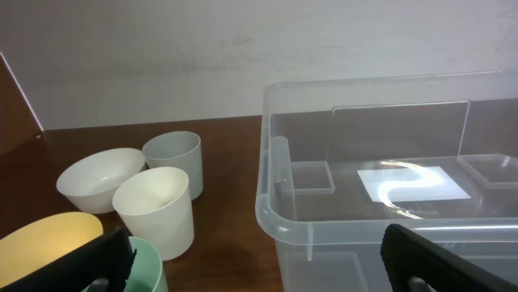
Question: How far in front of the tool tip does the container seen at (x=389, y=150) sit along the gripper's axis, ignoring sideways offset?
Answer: Approximately 28.9 centimetres

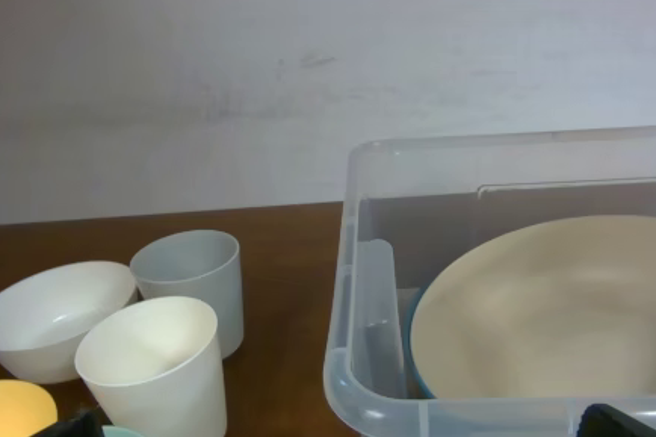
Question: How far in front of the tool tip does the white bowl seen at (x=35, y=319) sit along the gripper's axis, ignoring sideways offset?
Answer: Approximately 27.2 centimetres

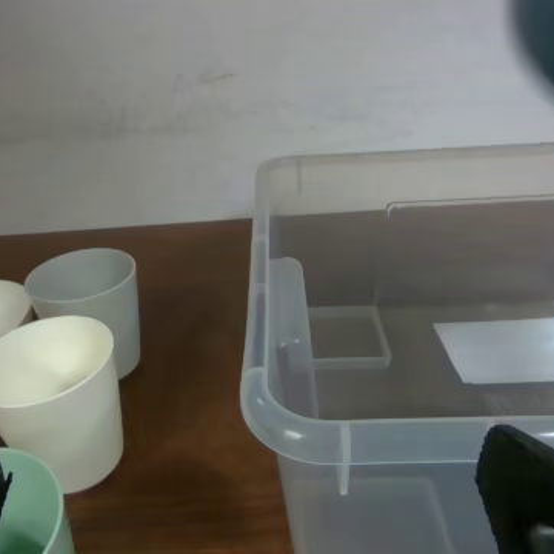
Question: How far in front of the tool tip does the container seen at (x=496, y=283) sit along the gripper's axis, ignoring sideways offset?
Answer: Approximately 28.9 centimetres

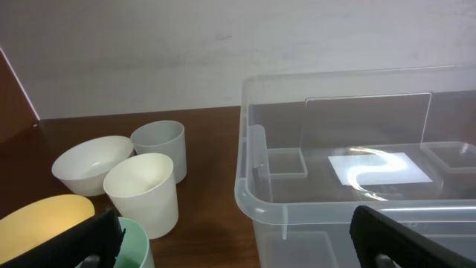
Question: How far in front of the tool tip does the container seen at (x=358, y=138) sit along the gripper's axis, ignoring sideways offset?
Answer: Approximately 28.9 centimetres

